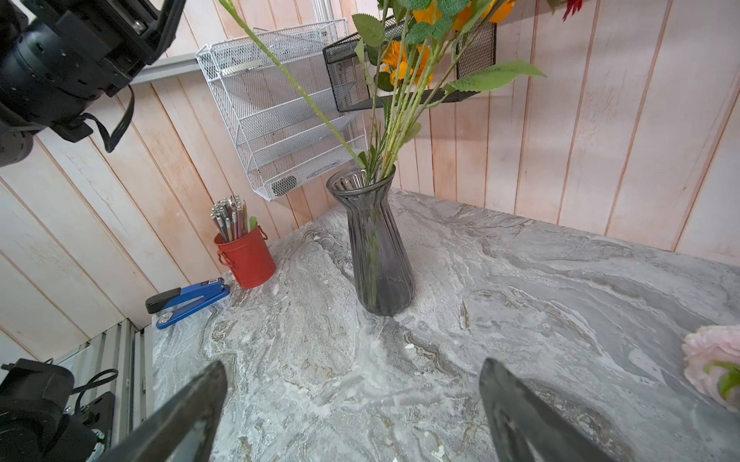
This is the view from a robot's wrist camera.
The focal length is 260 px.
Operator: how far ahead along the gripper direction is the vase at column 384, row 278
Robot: 25.4 centimeters
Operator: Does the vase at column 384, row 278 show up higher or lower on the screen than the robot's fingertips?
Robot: Higher
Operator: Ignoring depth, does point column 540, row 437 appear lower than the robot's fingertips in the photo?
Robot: Yes
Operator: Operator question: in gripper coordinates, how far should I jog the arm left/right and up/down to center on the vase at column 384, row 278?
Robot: Right by 4.0 centimeters; down by 14.9 centimeters
